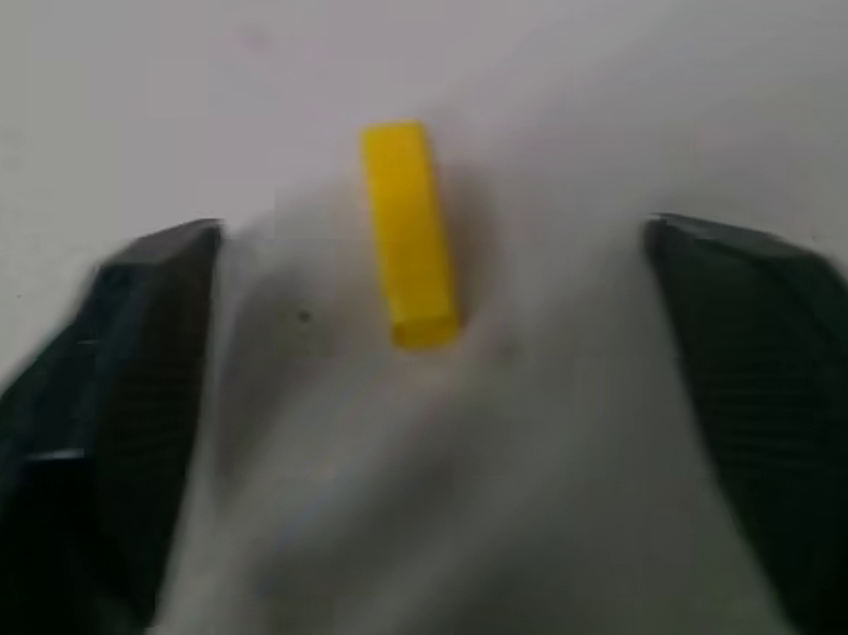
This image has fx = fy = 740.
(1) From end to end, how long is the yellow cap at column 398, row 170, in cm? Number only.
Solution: 3.3
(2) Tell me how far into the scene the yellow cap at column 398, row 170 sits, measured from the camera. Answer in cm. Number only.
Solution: 10.9
